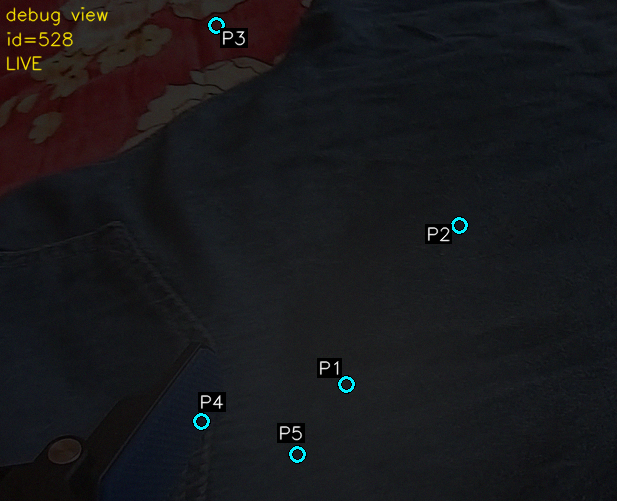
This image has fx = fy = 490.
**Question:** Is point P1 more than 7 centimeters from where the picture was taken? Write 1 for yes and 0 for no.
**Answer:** 1

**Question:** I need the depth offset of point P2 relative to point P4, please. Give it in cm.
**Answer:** 3.5 centimeters

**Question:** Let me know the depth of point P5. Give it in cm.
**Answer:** 12.1 centimeters

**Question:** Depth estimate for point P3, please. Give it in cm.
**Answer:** 23.7 centimeters

